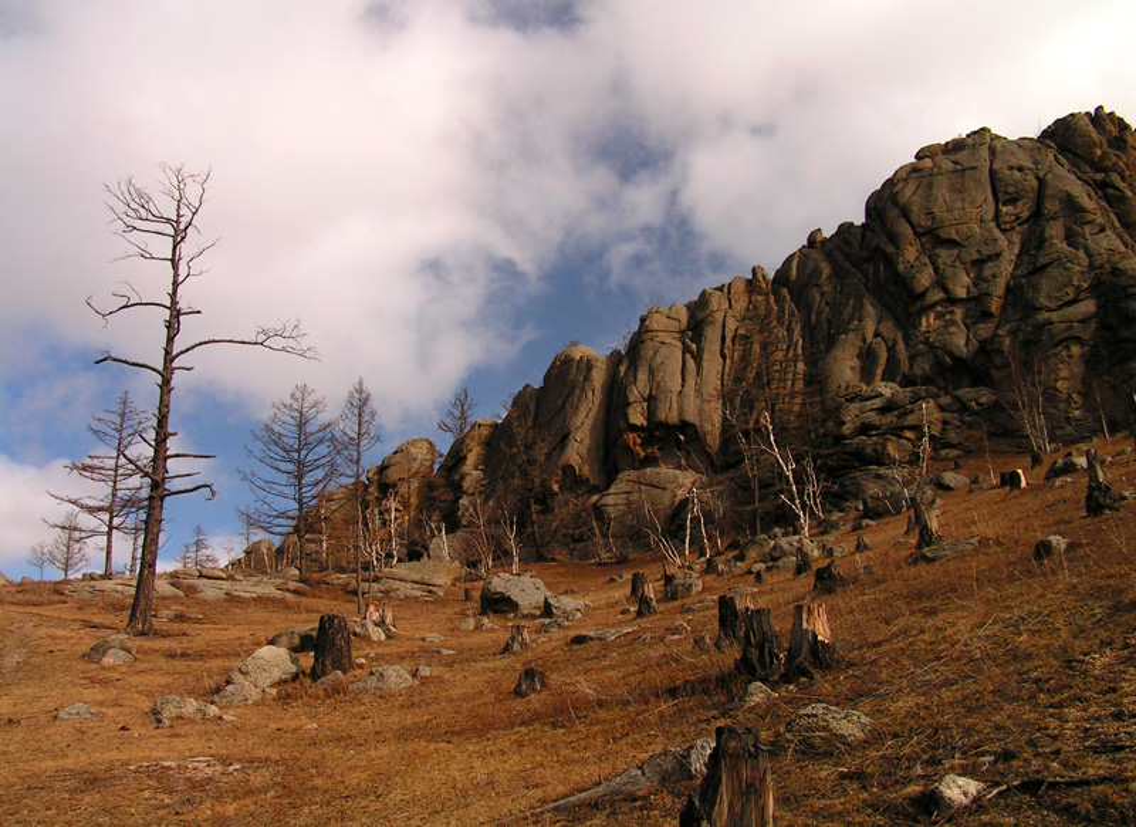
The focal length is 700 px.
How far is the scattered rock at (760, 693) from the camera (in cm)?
646.9
